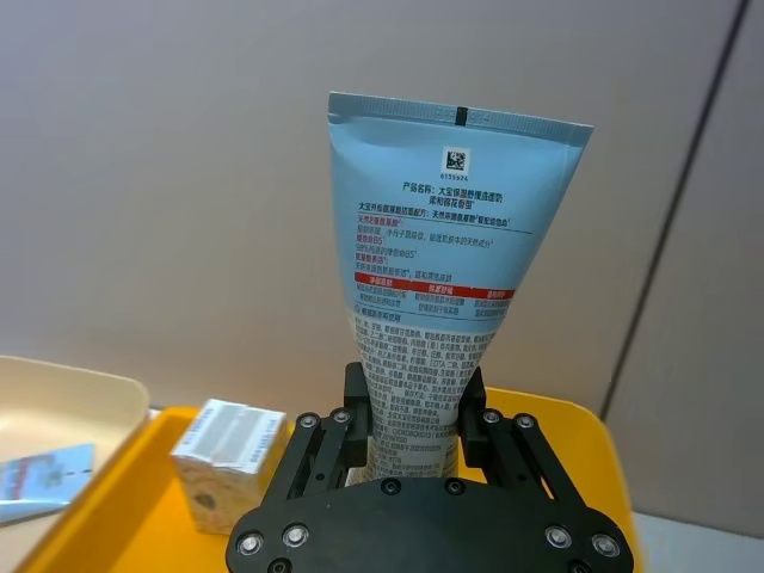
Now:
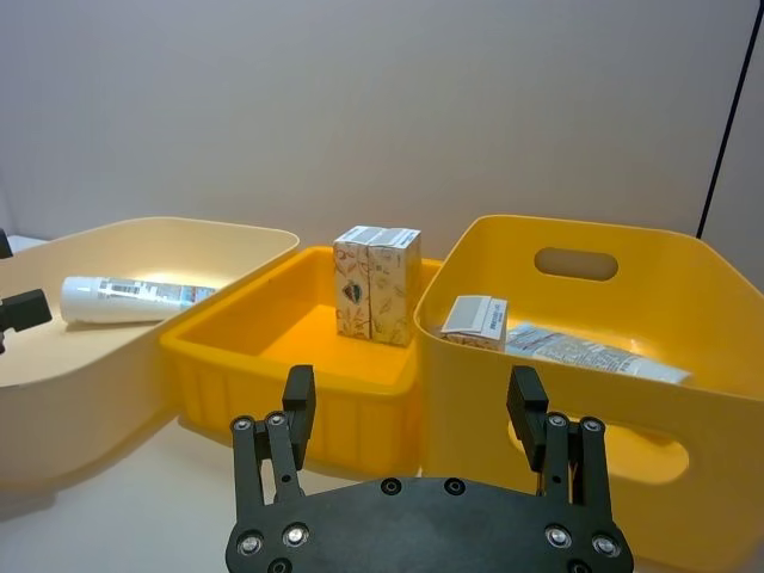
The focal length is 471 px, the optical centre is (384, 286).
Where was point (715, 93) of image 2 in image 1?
[624, 277]
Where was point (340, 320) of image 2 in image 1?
[197, 521]
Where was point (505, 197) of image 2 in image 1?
hidden
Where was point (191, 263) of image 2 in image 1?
[33, 400]
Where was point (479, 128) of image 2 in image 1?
hidden
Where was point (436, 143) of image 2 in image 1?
[302, 293]
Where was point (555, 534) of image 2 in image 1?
on the gripper
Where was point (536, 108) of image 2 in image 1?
hidden
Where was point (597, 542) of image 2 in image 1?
on the gripper
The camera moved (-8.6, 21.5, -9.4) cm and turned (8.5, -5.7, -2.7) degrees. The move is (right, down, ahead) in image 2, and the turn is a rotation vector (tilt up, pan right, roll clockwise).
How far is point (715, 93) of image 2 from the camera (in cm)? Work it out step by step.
Same point in image 1: (624, 277)
Lens distortion: small
With the camera's turn undone = (624, 277) rotated by (-8.5, 5.7, 2.7) degrees = (688, 362)
Parallax in y = 362 - 93 = 269 px
Pixels from centre = 362 - 286 = 76 px
Depth = (focal length * move down - pixels from centre * move ahead) / parallax = (471 * 21.5 - 76 * (-9.4)) / 269 = (10126.5 - (-714.4)) / 269 = 10840.9 / 269 = 40.3 cm
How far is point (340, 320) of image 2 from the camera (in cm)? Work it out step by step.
Same point in image 1: (197, 521)
Lens distortion: small
With the camera's turn undone = (197, 521) rotated by (-8.5, 5.7, 2.7) degrees = (223, 596)
Parallax in y = 596 - 320 = 276 px
Pixels from centre = 596 - 286 = 310 px
Depth = (focal length * move down - pixels from centre * move ahead) / parallax = (471 * 21.5 - 310 * (-9.4)) / 276 = (10126.5 - (-2914)) / 276 = 13040.5 / 276 = 47.2 cm
